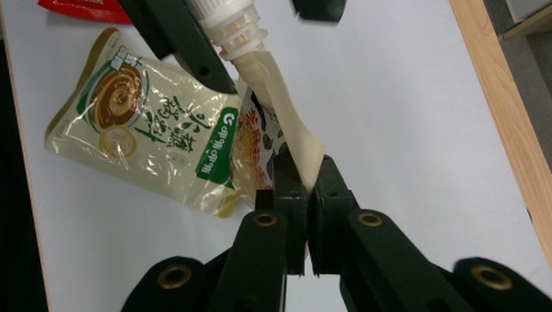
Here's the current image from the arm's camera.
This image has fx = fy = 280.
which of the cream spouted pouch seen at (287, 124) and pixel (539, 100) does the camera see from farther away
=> Pixel (539, 100) sits farther back.
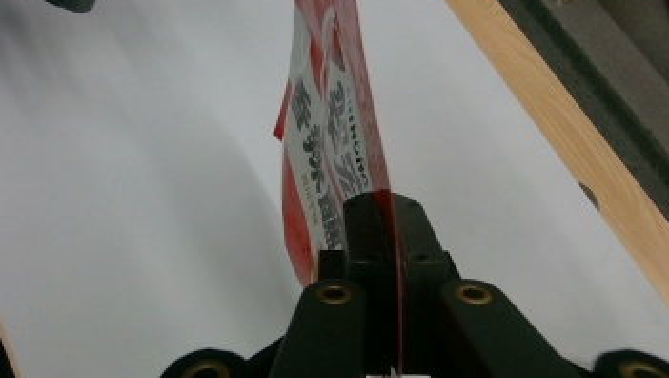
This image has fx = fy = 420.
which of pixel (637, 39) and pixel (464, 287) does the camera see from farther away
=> Pixel (637, 39) sits farther back.
